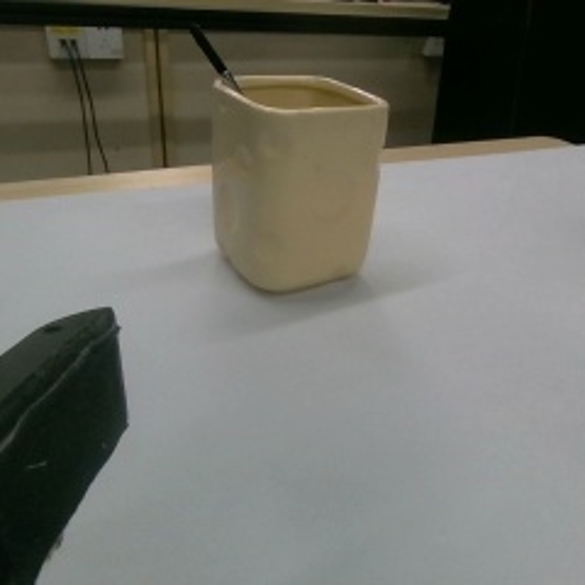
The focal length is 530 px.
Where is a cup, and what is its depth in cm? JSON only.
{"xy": [301, 127], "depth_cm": 25.9}
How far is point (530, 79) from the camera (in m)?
1.428
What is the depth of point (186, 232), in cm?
37.6
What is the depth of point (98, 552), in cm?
17.5
